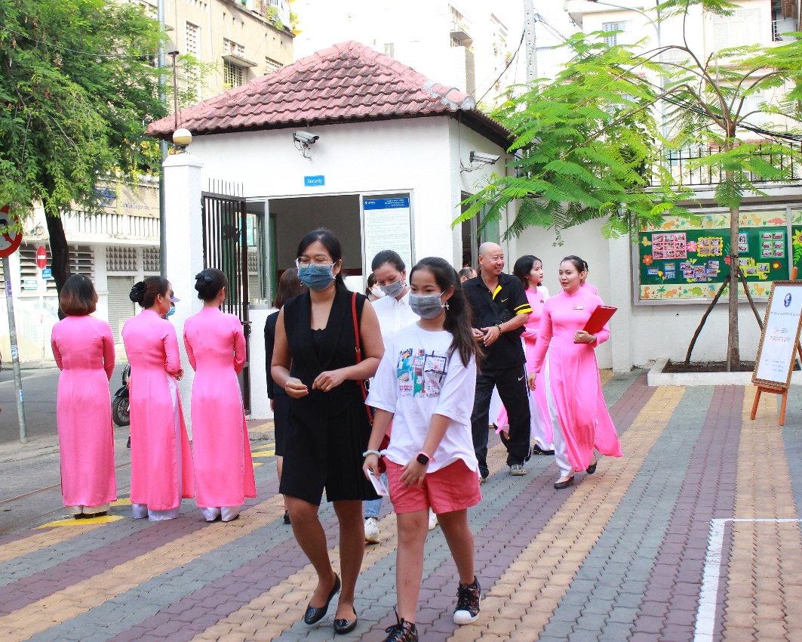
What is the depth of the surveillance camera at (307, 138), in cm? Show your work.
Endpoints: (292, 133), (316, 141)
Actual span ≈ 34.0 cm
Span in pixels = sqrt((316 - 292)^2 + (141 - 133)^2) = 25 px
Focal length ≈ 960 px
Depth = focal length * actual span / span in pixels = 960 * 34.0 / 25 = 1305.6 cm
